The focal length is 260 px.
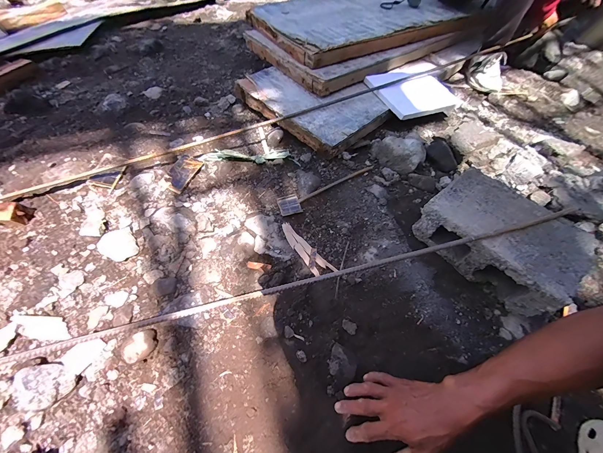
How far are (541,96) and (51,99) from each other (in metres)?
1.851

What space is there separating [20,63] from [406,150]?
1.376 m

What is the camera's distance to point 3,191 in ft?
1.965

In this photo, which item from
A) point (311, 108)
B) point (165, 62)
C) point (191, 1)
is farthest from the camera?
point (191, 1)

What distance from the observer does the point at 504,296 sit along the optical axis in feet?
1.769

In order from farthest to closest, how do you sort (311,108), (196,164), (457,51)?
(457,51)
(311,108)
(196,164)

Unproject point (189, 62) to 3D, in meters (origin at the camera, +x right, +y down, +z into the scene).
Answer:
(-0.462, -0.672, 1.058)

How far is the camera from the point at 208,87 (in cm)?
97.5

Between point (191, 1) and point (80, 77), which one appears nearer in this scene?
point (80, 77)

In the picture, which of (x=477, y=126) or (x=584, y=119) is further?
(x=584, y=119)

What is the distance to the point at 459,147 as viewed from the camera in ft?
2.414

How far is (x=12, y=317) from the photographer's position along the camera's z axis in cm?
48.2

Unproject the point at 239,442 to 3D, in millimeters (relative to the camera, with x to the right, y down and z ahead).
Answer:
(-98, 340, 406)

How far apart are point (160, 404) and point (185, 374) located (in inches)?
2.07

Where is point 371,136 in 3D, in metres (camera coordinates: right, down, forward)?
(0.240, -0.308, 0.879)

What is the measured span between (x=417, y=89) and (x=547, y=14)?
0.673 meters

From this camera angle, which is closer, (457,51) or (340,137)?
(340,137)

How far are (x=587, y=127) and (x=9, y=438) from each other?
172.2cm

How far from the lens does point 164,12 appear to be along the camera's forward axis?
4.597ft

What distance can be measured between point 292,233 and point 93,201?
489 mm

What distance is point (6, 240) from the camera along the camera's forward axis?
55.1cm

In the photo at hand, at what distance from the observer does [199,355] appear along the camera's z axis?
1.550ft

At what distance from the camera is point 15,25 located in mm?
1106
